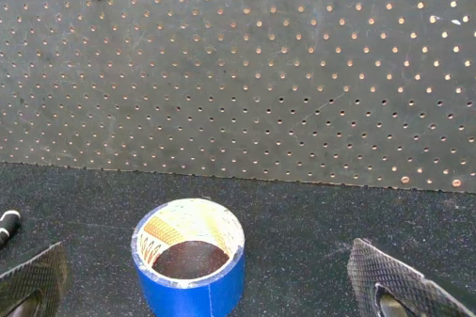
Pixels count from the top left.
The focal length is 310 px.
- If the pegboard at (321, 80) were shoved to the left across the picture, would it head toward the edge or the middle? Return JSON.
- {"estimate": "the middle"}
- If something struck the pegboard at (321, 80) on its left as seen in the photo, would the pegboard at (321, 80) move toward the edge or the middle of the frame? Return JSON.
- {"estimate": "the edge"}
